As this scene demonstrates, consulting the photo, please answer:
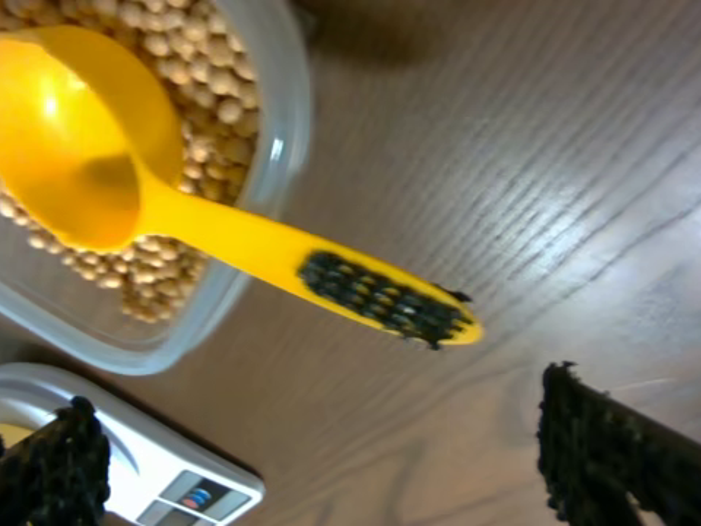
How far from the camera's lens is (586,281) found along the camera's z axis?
20.0 centimetres

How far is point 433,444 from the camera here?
282 millimetres

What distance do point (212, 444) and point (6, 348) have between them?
0.561ft

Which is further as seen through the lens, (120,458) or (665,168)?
(120,458)

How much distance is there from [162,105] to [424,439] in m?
0.231

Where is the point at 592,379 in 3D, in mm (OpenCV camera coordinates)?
(110, 53, 228)

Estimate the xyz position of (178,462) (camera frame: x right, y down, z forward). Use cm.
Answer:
(-12.0, 14.0, 32.1)

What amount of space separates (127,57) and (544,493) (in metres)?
0.141

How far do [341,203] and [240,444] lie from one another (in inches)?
8.38

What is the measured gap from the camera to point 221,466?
13.08 inches

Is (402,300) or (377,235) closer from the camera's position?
(402,300)

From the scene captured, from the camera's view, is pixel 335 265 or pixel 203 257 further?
pixel 203 257

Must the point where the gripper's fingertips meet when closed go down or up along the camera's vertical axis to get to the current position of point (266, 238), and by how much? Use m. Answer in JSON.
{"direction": "up", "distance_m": 0.041}

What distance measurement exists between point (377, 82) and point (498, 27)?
0.042 meters

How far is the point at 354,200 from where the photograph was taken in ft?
0.662

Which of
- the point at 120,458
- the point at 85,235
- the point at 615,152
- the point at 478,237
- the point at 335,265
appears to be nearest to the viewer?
the point at 335,265

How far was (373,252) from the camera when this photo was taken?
21.4 cm

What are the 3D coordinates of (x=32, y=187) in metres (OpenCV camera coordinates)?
(-0.105, -0.025, 0.147)

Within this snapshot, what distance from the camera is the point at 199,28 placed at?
0.385ft

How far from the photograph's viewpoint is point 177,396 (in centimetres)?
31.3

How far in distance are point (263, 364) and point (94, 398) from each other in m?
0.138

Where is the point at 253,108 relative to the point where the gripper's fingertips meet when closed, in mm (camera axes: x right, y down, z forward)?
(-17, -77, 34)

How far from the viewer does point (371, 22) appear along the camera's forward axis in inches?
6.35

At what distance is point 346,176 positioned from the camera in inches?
7.71

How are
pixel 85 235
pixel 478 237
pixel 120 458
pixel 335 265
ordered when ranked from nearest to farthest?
pixel 335 265 → pixel 85 235 → pixel 478 237 → pixel 120 458

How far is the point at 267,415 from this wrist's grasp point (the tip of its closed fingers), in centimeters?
22.1

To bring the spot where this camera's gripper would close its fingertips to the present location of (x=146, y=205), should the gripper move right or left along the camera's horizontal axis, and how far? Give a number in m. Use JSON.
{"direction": "left", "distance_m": 0.048}
